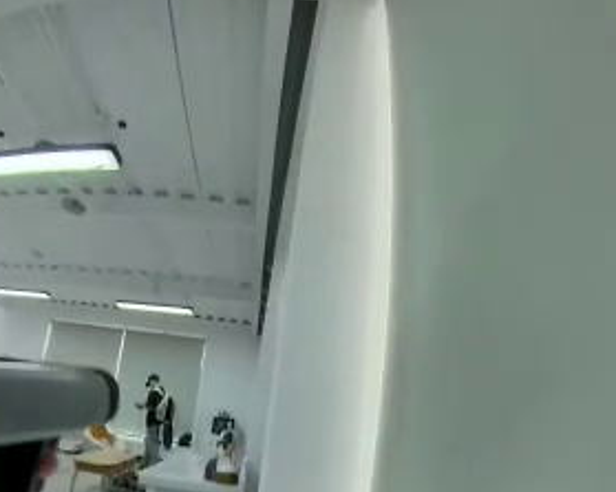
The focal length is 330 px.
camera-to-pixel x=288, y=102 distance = 189.6 cm
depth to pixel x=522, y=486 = 17.6 cm
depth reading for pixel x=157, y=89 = 190.9 cm
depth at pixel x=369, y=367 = 54.4 cm
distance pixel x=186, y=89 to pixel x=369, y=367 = 193.1 cm
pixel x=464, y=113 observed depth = 42.4 cm
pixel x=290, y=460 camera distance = 45.3 cm
